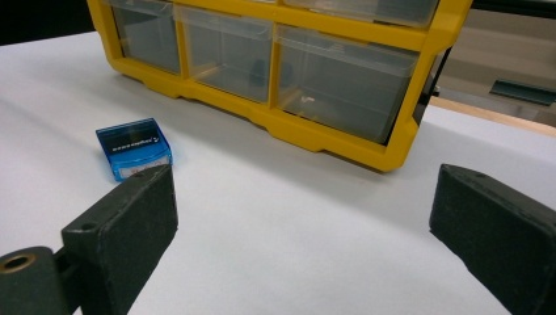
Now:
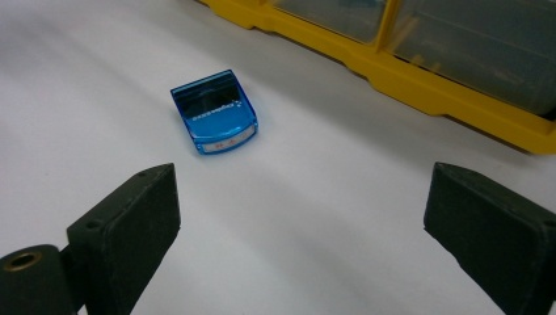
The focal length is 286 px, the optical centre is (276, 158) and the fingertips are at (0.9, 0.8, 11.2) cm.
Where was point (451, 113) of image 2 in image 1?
[327, 148]
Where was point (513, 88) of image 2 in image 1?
[364, 129]
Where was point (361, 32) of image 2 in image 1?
[260, 96]
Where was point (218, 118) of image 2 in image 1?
[136, 150]
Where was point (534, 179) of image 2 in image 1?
[387, 189]
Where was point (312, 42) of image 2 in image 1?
[224, 104]
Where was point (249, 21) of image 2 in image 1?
[175, 91]
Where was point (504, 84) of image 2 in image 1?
[358, 127]
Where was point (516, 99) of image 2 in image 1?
[365, 134]
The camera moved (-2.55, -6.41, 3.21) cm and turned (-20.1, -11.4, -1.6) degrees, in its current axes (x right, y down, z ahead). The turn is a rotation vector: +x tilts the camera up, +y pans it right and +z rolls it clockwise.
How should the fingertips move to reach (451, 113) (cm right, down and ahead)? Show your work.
Same point in image 1: (327, 148)
Lens distortion: small
With the camera's turn undone = (327, 148) rotated by (20.1, 11.4, 1.6) degrees = (398, 40)
Shift in y = 40 - 113 = -73 px
Pixels from centre = 40 - 158 = -118 px
Depth = (focal length * move down - pixels from centre * move ahead) / shift = (286 * (-6.41) - (-118) * 3.21) / (-73) = (-1833.26 - (-378.78)) / (-73) = -1454.48 / (-73) = 19.9 cm
Right of the camera = (x - centre x) * depth / focal length = (451 - 276) * 19.9 / 286 = 12.2 cm
Down from the camera = (y - centre y) * depth / focal length = (113 - 158) * 19.9 / 286 = -3.1 cm
Offset = (right, down, depth) - fingertips = (12.2, -3.1, 19.9) - (0.9, 0.8, 11.2) = (11.3, -3.9, 8.7) cm
If I closed now, would that point be between the fingertips? no
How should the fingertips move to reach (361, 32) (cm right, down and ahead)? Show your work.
Same point in image 1: (260, 96)
Lens distortion: small
With the camera's turn undone = (260, 96) rotated by (20.1, 11.4, 1.6) degrees = (323, -24)
Shift in y = -24 - 32 = -56 px
Pixels from centre = -24 - 158 = -182 px
Depth = (focal length * move down - pixels from centre * move ahead) / shift = (286 * (-6.41) - (-182) * 3.21) / (-56) = (-1833.26 - (-584.22)) / (-56) = -1249.04 / (-56) = 22.3 cm
Right of the camera = (x - centre x) * depth / focal length = (361 - 276) * 22.3 / 286 = 6.6 cm
Down from the camera = (y - centre y) * depth / focal length = (32 - 158) * 22.3 / 286 = -9.8 cm
Offset = (right, down, depth) - fingertips = (6.6, -9.8, 22.3) - (0.9, 0.8, 11.2) = (5.7, -10.6, 11.1) cm
If I closed now, would that point be between the fingertips? no
